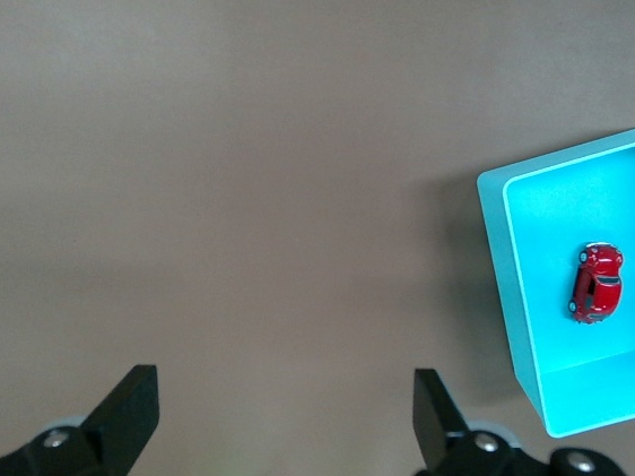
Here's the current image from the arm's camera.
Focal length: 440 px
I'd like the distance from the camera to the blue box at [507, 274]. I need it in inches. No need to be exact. Roughly 20in
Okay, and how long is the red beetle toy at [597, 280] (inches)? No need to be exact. Roughly 4in
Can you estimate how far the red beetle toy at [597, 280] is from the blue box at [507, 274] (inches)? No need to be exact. Roughly 5in
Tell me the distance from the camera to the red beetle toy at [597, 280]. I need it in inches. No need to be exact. Roughly 21in
